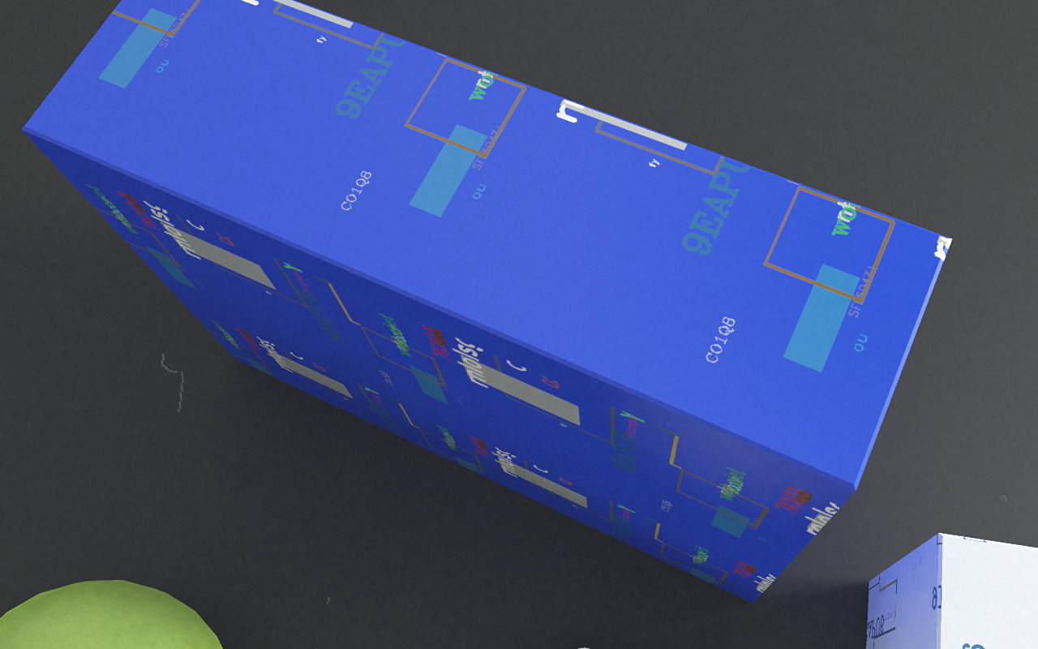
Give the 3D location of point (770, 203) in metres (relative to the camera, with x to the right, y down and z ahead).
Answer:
(0.054, -0.026, 0.218)

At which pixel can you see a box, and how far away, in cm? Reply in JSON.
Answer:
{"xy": [503, 272], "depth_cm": 21.7}

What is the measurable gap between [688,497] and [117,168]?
0.516 ft

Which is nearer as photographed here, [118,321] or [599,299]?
[599,299]

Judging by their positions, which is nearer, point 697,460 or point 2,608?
point 697,460

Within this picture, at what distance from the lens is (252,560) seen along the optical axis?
351 mm

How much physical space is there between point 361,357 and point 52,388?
164 millimetres

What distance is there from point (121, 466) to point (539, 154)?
223 mm

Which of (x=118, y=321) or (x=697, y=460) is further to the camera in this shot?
(x=118, y=321)

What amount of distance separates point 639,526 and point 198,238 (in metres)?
0.153

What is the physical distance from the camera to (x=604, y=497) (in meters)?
0.297

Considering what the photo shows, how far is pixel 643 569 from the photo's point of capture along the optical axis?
0.339 meters

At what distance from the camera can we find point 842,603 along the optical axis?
33.0 centimetres

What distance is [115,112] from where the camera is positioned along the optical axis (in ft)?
0.793

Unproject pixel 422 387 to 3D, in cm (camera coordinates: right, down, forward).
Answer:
(-2.7, 1.7, 28.2)

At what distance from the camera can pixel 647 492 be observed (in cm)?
26.8

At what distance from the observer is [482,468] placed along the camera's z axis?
344 mm

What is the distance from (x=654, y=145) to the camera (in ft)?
0.741
